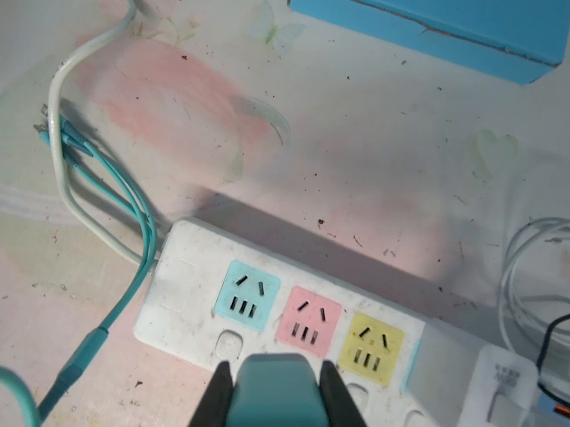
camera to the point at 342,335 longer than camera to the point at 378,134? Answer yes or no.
No.

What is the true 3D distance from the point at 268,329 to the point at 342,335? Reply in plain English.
~4.6cm

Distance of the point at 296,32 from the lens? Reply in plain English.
It's about 23.3cm away.

